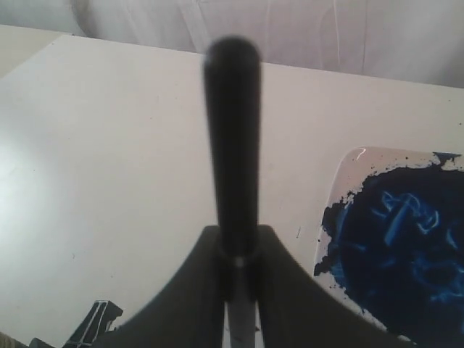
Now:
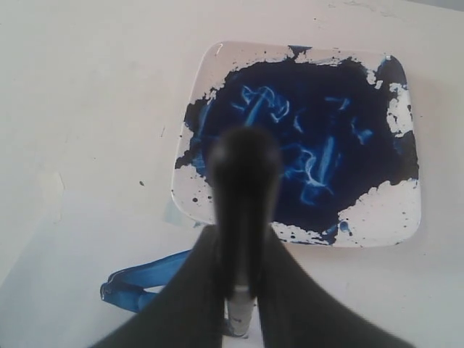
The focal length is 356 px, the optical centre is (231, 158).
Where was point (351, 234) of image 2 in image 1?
out of view
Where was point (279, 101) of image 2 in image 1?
[426, 211]
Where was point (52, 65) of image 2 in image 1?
[203, 164]
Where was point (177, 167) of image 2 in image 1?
[316, 274]
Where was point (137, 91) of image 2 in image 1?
[274, 191]
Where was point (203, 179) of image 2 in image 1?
[343, 290]
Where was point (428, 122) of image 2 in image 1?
out of view
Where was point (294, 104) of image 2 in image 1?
[445, 215]
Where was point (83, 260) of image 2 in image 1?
out of view
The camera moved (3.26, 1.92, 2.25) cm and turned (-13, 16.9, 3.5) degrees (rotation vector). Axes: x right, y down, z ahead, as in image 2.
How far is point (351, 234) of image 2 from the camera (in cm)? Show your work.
Same point in image 1: out of view, so can't triangulate
Depth ≈ 33.0 cm
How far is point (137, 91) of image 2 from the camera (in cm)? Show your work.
Same point in image 1: (274, 191)
Lens distortion: small
Corrected for the turn = (274, 191) rotated by (13, -16.9, -3.5) degrees = (167, 110)
Shift in x = 167 − 137 = 30 px
Pixels from centre = 167 − 231 = -64 px
Depth = (focal length × move right − pixels from centre × move ahead) ÷ shift = (356 × 3.26 − (-64) × 2.25) ÷ 30 = (1160.56 − (-144)) ÷ 30 = 1304.56 ÷ 30 = 43.5 cm
